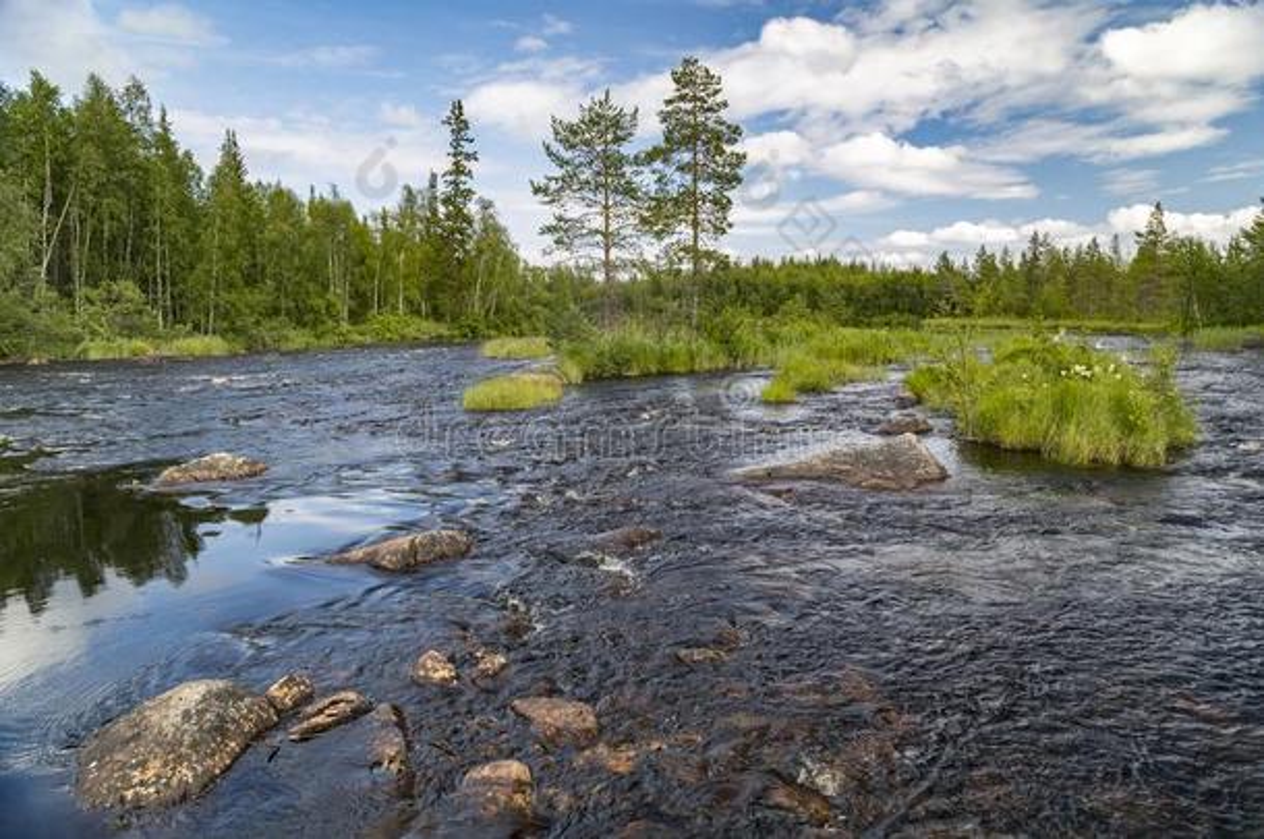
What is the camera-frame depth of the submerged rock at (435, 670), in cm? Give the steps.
Edges: (412, 669), (456, 669)
True size parallel to the image plane ≈ 36.1 cm
Size in the image = 456 - 412 = 44 px
Focal length ≈ 780 px
Depth = focal length × true size / size in the image = 780 × 36.1 / 44 = 640.0 cm
